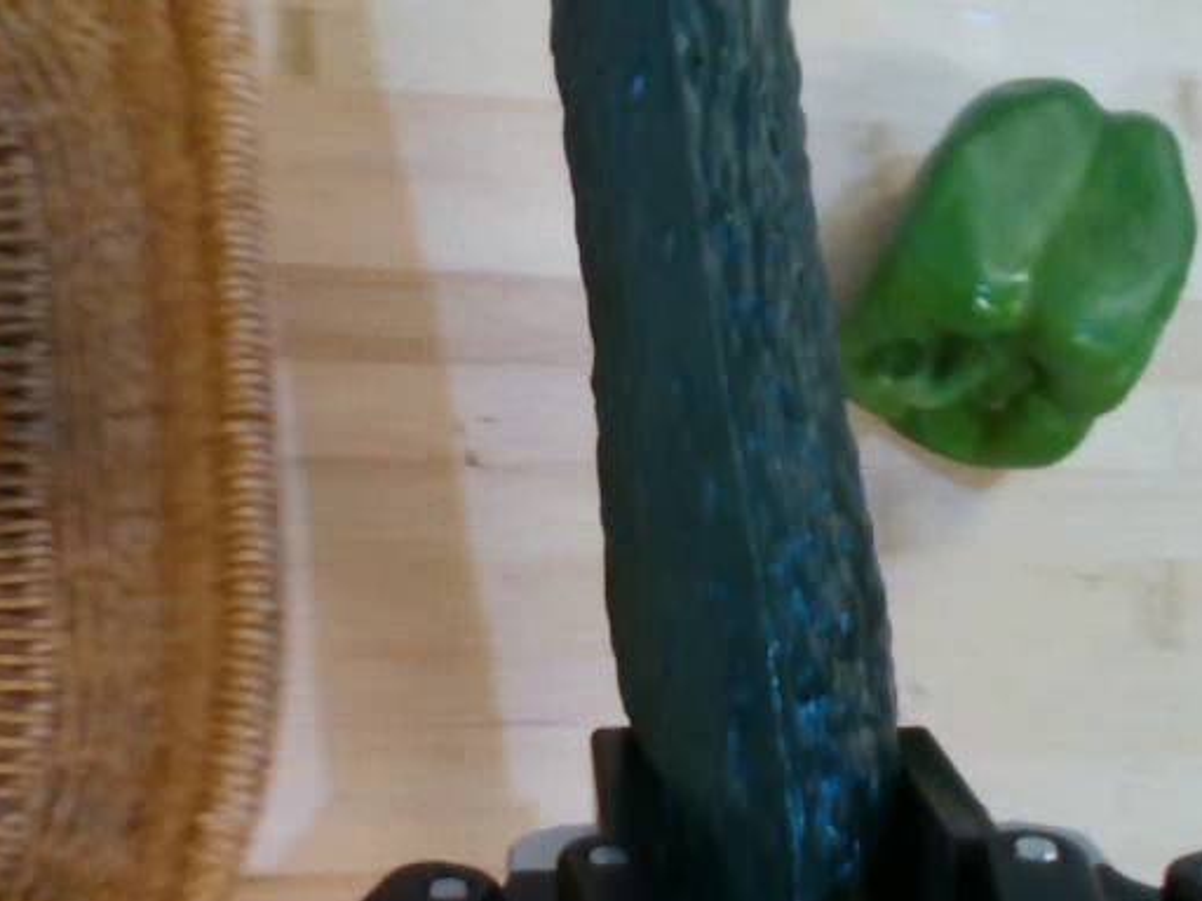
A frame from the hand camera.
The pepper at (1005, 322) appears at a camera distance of 12 inches.
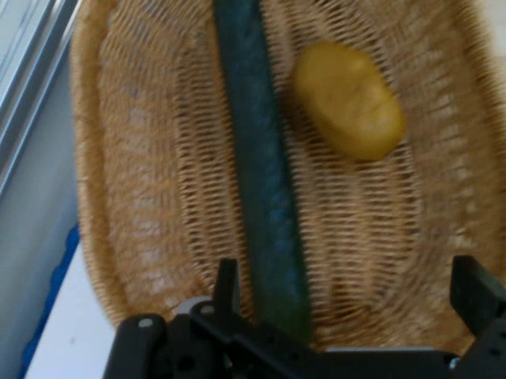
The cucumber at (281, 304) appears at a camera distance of 12 inches.
